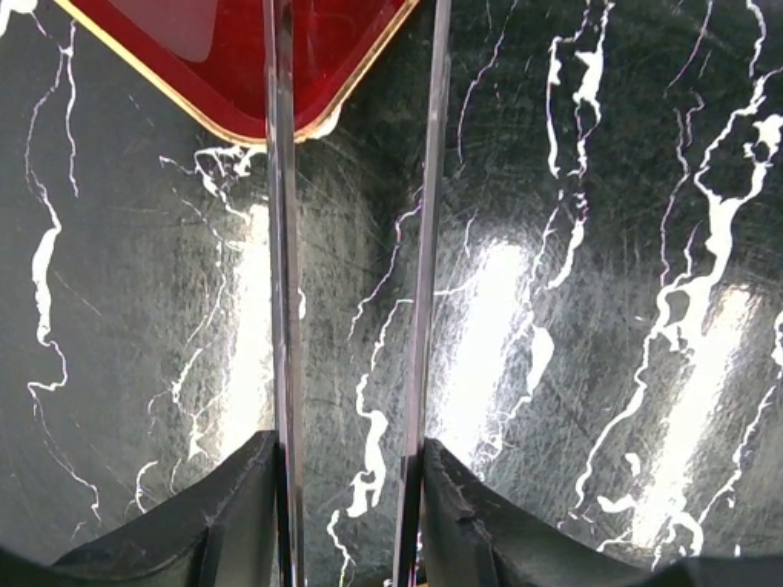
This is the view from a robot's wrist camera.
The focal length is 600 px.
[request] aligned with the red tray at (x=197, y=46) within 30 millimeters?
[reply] No.
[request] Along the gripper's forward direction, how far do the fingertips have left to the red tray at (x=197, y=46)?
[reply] The red tray at (x=197, y=46) is 13.0 centimeters ahead.
